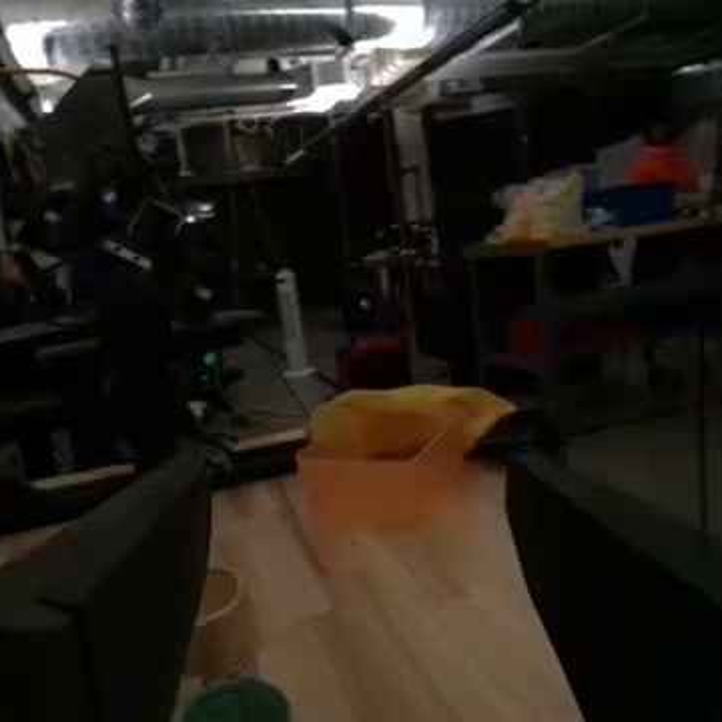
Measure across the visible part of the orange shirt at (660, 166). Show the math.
True size ≈ 31.8 cm
Edges: (636, 163), (697, 173)
Size in pixels = √((697 - 636)² + (173 - 163)²) = 62 px
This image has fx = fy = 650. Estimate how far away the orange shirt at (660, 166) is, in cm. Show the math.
Depth = focal length · true size / size in pixels = 650 · 31.8 / 62 = 333.4 cm
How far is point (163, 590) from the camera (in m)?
0.080
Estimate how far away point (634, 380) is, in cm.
354.6
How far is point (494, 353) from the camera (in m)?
3.485
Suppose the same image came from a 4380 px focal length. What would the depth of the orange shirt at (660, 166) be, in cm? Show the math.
Depth = focal length · true size / size in pixels = 4380 · 31.8 / 62 = 2246.5 cm
